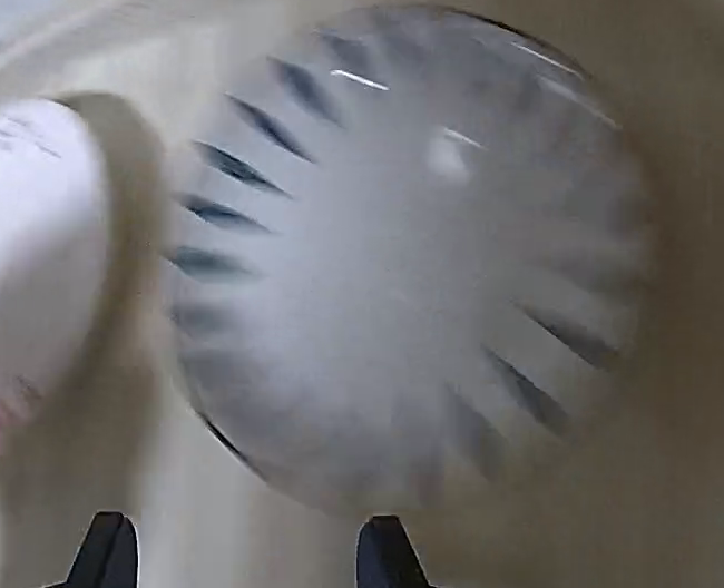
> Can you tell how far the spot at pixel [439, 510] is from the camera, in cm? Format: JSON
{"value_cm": 22.3}
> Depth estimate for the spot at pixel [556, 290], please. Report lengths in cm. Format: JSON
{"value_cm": 22.8}
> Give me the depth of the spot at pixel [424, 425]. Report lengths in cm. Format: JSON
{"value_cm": 23.5}
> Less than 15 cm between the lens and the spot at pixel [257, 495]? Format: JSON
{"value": false}
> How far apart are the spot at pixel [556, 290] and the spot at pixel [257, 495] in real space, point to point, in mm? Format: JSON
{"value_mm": 133}
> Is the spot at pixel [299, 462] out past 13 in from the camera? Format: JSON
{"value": false}
